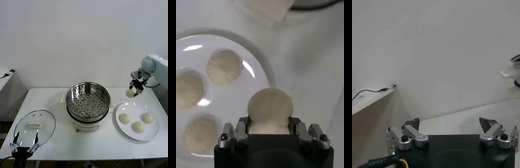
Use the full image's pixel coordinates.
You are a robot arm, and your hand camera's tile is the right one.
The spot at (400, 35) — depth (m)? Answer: About 0.74 meters.
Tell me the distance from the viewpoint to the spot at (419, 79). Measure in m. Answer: About 0.77 meters.
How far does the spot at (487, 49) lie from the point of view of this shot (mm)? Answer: About 689 millimeters.
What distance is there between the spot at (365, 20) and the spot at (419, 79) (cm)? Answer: About 40 centimeters.
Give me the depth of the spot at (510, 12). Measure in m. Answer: About 0.64 meters.
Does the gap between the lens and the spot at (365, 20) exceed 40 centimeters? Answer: Yes.
